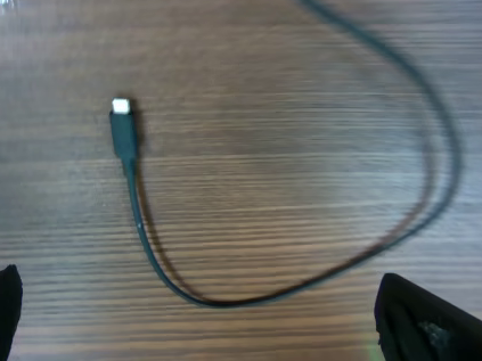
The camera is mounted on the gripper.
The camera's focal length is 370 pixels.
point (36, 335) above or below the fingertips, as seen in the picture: below
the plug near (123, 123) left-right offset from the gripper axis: 3.6 centimeters left
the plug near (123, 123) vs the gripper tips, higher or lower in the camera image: higher
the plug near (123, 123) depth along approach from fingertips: 9.1 centimeters
